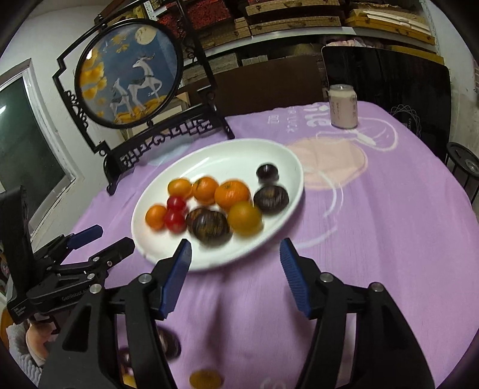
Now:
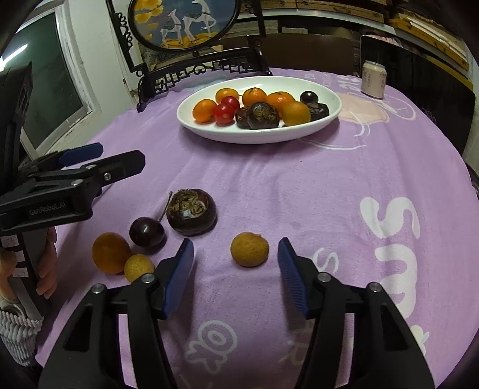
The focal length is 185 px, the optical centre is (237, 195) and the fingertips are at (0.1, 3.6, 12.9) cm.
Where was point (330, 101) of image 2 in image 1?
[291, 173]
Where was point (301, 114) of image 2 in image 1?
[248, 222]
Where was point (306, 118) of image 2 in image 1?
[257, 224]
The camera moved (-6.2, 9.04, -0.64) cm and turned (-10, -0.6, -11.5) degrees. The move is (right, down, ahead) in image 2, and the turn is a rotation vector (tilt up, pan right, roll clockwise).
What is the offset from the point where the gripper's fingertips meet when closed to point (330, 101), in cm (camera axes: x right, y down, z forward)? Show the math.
Same point in image 1: (291, 173)
Lens distortion: too large to triangulate
Depth by eye ≈ 23.5 cm
Right of the camera ≈ 14.6 cm
Down from the camera ≈ -14.7 cm
From the fingertips = (right, down, depth) - fingertips = (14.6, -14.7, 23.5) - (0.1, 3.6, 12.9) = (14.5, -18.3, 10.6) cm
Would the fingertips close on that exact spot? no
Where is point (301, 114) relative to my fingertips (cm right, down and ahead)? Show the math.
Same point in image 1: (248, 222)
Lens distortion: too large to triangulate
Depth by eye ≈ 19.0 cm
Right of the camera ≈ 7.4 cm
Down from the camera ≈ -9.4 cm
From the fingertips = (right, down, depth) - fingertips = (7.4, -9.4, 19.0) - (0.1, 3.6, 12.9) = (7.3, -13.0, 6.1) cm
Would the fingertips close on that exact spot? no
